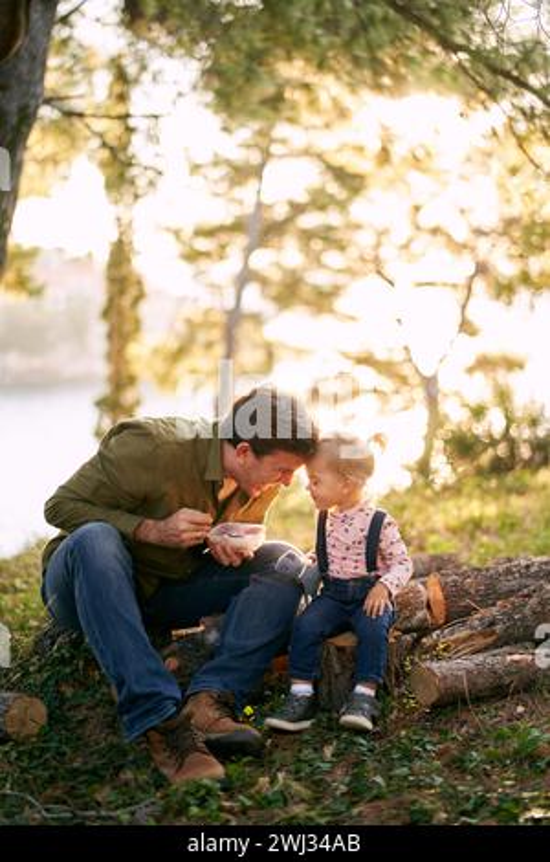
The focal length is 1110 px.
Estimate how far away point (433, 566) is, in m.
5.871
